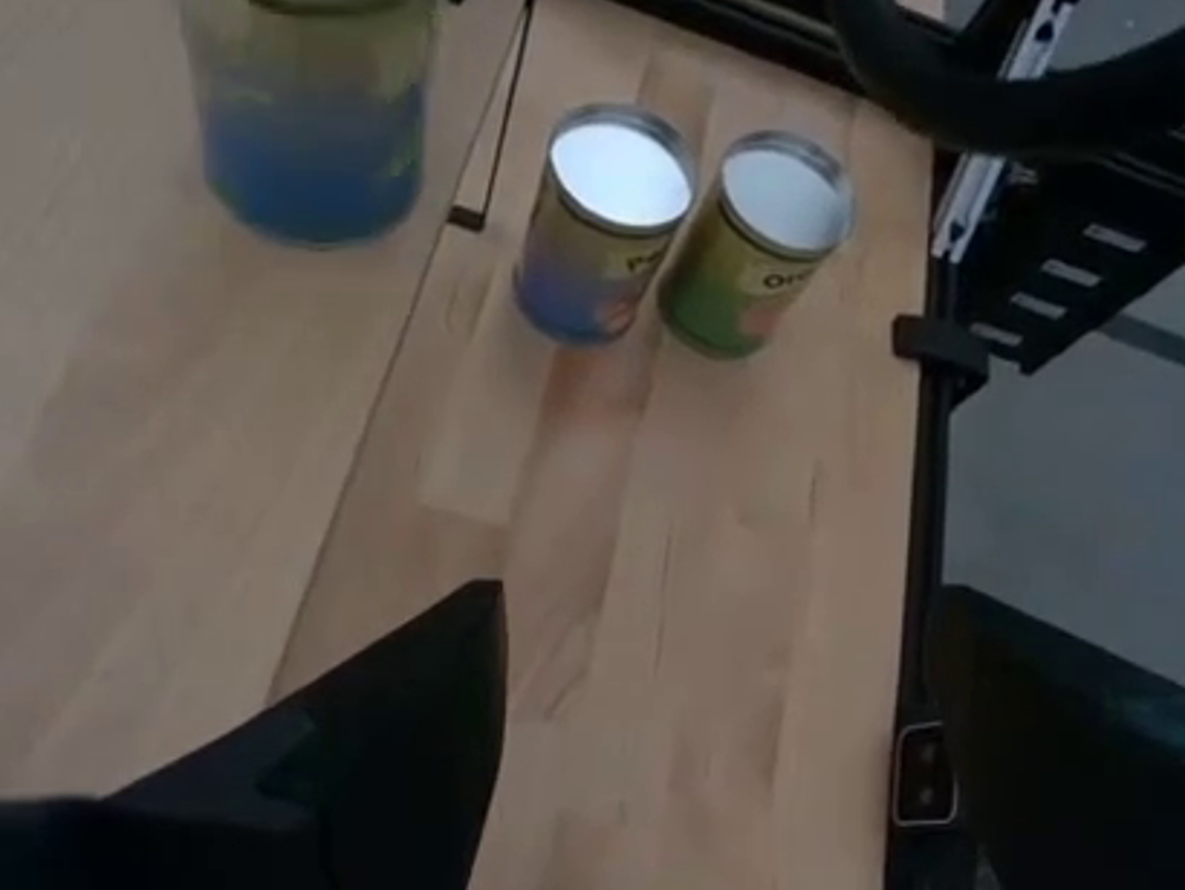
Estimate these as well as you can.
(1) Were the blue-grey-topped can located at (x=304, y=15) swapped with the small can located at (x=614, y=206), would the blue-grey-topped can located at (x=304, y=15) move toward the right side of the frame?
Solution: yes
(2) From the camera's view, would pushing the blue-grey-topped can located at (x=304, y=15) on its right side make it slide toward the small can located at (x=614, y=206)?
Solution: no
